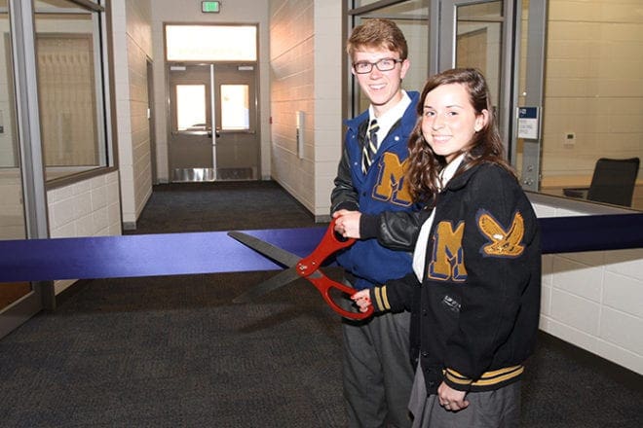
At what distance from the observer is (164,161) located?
12.1m

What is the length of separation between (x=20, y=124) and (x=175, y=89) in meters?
8.10

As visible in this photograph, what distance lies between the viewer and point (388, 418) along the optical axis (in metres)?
2.01

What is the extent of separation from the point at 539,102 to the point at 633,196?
0.80 metres

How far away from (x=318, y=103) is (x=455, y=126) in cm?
621

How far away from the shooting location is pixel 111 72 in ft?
17.8

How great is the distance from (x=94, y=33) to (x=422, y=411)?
4.68 meters

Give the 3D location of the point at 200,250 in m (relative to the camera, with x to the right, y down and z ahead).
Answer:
(-0.38, 0.11, 2.05)

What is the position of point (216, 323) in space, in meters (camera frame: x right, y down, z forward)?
(-0.66, 0.69, 4.15)

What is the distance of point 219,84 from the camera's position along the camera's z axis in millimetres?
11961

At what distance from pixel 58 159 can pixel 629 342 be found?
377cm

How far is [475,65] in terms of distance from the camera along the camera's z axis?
14.0 feet

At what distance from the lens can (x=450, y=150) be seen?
144 cm

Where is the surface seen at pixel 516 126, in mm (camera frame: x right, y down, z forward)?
(1126, -503, 3777)

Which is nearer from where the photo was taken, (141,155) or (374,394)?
(374,394)

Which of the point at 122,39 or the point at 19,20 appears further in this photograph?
the point at 122,39

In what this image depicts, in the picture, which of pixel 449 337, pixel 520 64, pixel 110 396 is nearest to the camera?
pixel 449 337

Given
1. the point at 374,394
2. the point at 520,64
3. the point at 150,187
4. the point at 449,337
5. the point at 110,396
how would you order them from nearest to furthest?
the point at 449,337
the point at 374,394
the point at 110,396
the point at 520,64
the point at 150,187

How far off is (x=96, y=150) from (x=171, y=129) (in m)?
6.69

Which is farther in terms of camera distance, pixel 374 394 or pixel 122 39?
pixel 122 39

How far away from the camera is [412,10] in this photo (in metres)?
5.61

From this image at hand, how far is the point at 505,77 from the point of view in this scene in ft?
12.7

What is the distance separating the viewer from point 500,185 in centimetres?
135
